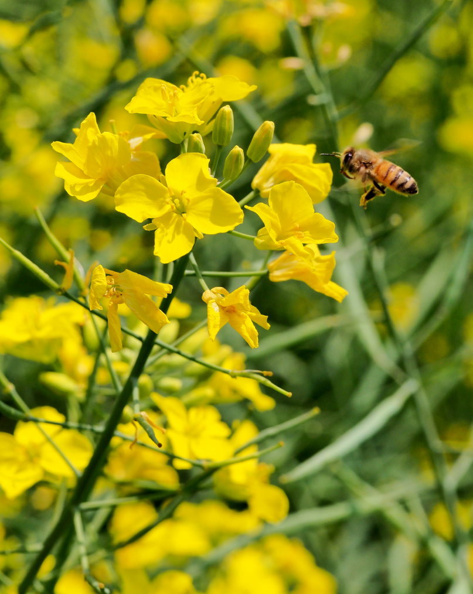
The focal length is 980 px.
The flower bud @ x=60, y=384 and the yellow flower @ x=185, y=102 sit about 4.9cm from each other.
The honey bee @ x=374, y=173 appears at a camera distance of 16.2cm.
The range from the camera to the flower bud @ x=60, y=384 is 15.2cm.
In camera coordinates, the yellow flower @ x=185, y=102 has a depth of 13.0cm.
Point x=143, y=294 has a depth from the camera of 12.3cm.
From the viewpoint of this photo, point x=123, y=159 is 12.7cm away.
